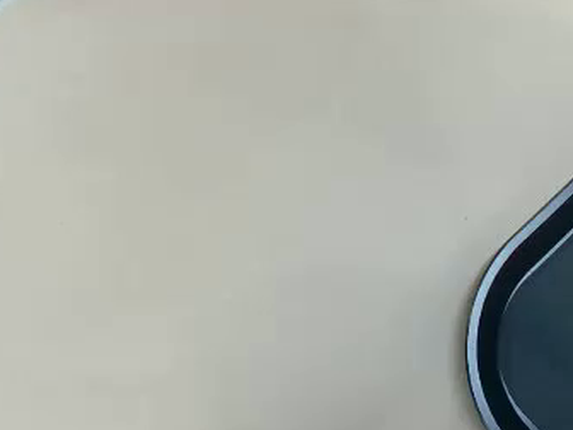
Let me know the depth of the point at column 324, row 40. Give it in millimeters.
The estimated depth of the point at column 324, row 40 from the camera is 272 millimeters.
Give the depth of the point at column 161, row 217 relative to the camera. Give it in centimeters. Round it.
The point at column 161, row 217 lies at roughly 27 centimeters from the camera.
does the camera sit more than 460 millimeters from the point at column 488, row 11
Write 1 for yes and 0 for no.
0
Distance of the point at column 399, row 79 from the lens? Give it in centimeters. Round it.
Seen from the camera, the point at column 399, row 79 lies at a depth of 26 centimeters.
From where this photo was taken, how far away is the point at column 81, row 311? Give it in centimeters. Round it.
Measured from the camera, the point at column 81, row 311 is 26 centimeters away.
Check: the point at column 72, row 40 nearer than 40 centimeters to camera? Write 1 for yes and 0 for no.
1
